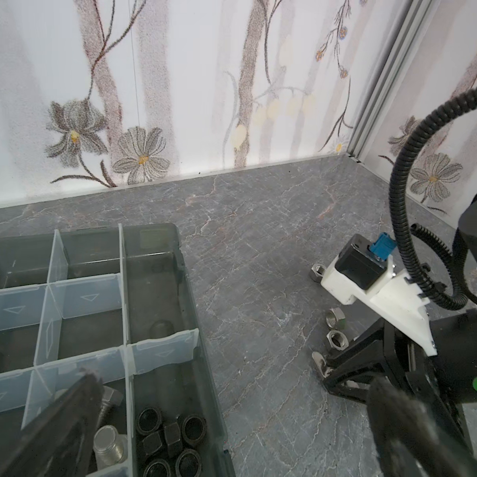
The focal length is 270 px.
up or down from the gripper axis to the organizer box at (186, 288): down
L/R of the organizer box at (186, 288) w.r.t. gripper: left
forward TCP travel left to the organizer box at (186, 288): 0.166 metres
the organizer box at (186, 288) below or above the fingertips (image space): above
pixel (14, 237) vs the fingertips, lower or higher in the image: higher
